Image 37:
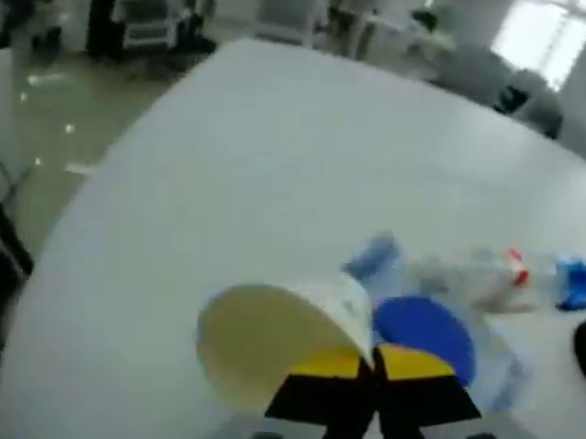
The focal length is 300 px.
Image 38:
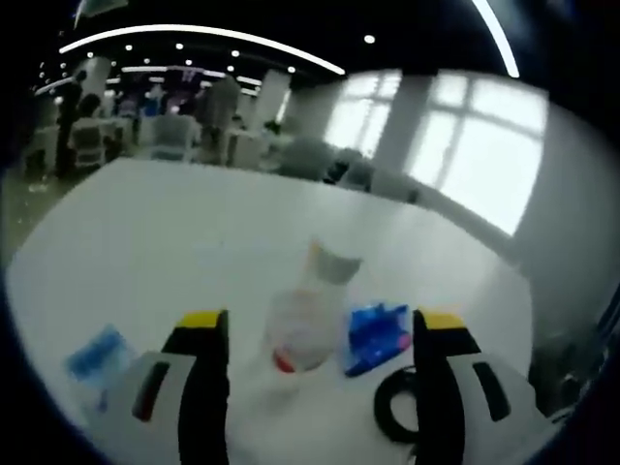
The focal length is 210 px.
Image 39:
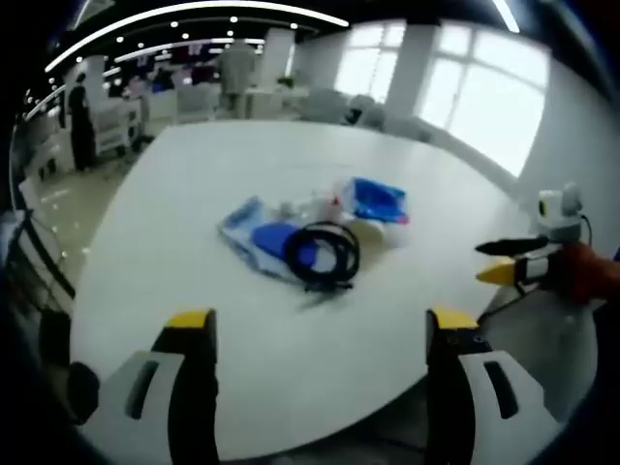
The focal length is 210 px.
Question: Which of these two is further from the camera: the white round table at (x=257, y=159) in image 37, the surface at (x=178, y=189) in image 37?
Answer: The white round table at (x=257, y=159) in image 37.

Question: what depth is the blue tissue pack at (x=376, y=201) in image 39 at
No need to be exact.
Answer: Approx. 0.35 metres.

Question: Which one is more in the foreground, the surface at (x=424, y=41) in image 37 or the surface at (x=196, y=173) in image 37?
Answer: The surface at (x=196, y=173) in image 37.

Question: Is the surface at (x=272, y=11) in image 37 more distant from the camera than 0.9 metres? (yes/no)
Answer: Yes.

